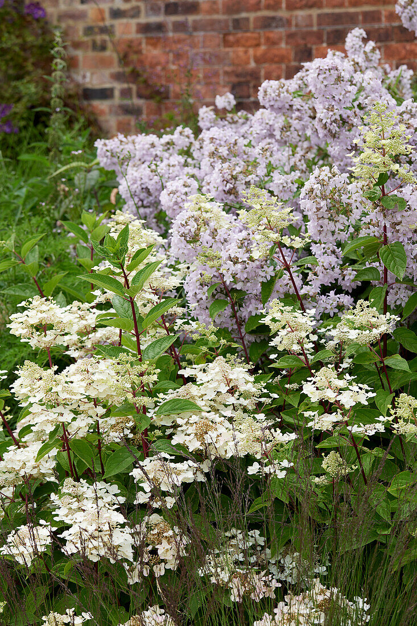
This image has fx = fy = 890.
length estimate for the weathered red brick near <338, 19>: 0.21 m
the serrated green leaf near <176, 407> compared to the weathered red brick near <338, 19>, nearer: the serrated green leaf
